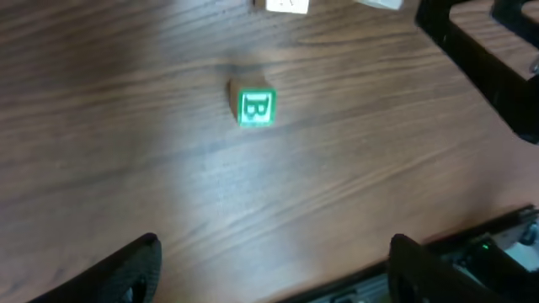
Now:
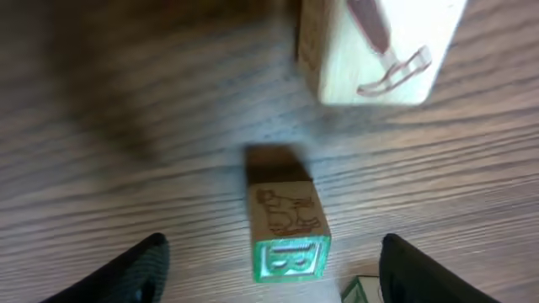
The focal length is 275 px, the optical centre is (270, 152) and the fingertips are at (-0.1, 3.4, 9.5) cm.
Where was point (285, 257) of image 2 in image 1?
[254, 106]
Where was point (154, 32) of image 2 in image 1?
out of view
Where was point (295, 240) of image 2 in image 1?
[258, 93]
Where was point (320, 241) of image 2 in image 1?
[270, 95]
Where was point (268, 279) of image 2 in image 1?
[245, 124]
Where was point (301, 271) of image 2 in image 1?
[262, 118]
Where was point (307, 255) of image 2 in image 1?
[265, 106]
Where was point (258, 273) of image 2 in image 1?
[240, 118]
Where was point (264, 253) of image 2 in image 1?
[243, 103]
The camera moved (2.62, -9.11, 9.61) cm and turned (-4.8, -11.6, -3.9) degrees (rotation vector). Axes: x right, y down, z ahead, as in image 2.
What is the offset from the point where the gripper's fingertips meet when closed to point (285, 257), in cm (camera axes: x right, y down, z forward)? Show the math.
Match in image 1: (254, 106)
Lens distortion: small
Without the rotation = (254, 106) rotated by (4.8, 11.6, 3.9) degrees = (314, 82)
Parallax in y = 82 - 257 = -175 px
Pixels from centre = 82 - 152 = -70 px
Depth = (focal length * move down - pixels from centre * move ahead) / parallax = (275 * (-9.11) - (-70) * 9.61) / (-175) = (-2505.25 - (-672.7)) / (-175) = -1832.55 / (-175) = 10.5 cm
Right of the camera = (x - centre x) * depth / focal length = (285 - 270) * 10.5 / 275 = 0.6 cm
Down from the camera = (y - centre y) * depth / focal length = (257 - 152) * 10.5 / 275 = 4.0 cm
From the fingertips = (right, down, depth) - fingertips = (0.6, 4.0, 10.5) - (-0.1, 3.4, 9.5) = (0.7, 0.6, 1.0) cm
Between the fingers? maybe
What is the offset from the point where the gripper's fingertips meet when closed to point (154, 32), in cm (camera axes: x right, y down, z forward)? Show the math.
Match in image 1: out of view, so can't triangulate
Depth by eye ≈ 8.2 cm
Right of the camera = (x - centre x) * depth / focal length = (154 - 270) * 8.2 / 275 = -3.5 cm
Down from the camera = (y - centre y) * depth / focal length = (32 - 152) * 8.2 / 275 = -3.6 cm
From the fingertips = (right, down, depth) - fingertips = (-3.5, -3.6, 8.2) - (-0.1, 3.4, 9.5) = (-3.4, -7.0, -1.3) cm
Between the fingers? no
